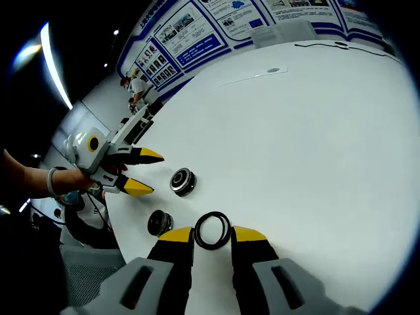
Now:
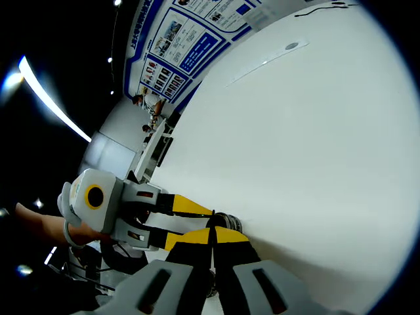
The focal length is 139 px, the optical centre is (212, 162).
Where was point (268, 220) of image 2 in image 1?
[214, 177]
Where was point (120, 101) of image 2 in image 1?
[110, 75]
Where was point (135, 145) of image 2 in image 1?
[111, 123]
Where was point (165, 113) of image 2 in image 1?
[148, 99]
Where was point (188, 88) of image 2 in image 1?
[177, 81]
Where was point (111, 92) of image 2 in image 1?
[105, 65]
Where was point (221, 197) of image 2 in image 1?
[185, 164]
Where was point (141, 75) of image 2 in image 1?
[138, 56]
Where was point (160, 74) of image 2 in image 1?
[156, 60]
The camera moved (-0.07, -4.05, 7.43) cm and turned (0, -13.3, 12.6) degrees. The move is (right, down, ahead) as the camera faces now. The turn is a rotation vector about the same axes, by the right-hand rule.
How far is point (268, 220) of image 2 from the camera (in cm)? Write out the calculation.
Same point in image 1: (214, 177)
Lens distortion: too large to triangulate
Estimated depth ~ 11.6 cm
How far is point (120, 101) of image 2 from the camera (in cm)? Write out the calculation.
Same point in image 1: (110, 75)
Lens distortion: too large to triangulate
Estimated depth ~ 342.5 cm
